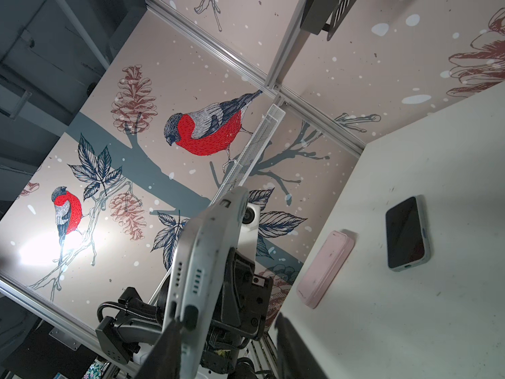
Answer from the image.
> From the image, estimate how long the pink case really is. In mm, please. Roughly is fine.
198 mm
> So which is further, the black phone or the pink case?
the pink case
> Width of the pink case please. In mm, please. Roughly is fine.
72 mm
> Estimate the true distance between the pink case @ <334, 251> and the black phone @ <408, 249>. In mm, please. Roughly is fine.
186 mm
